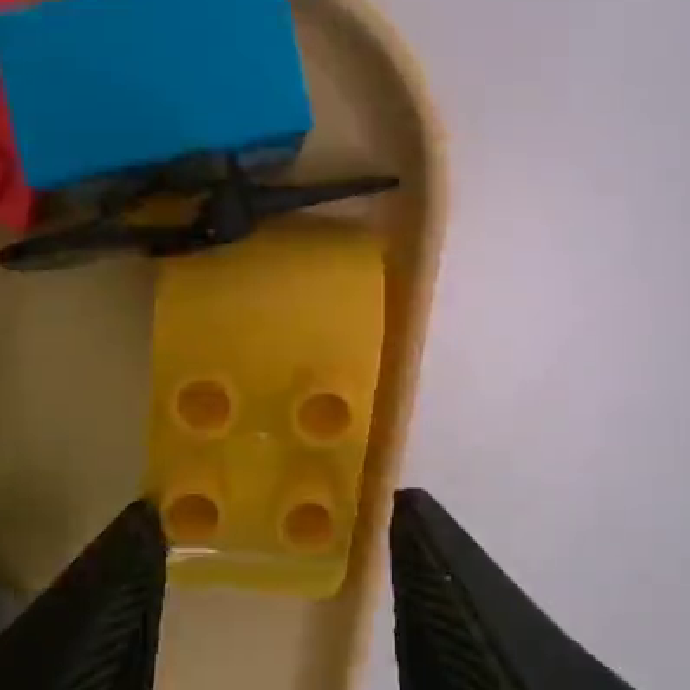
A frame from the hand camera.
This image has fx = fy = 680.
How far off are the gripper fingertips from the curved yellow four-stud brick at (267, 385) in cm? 2.1 centimetres.
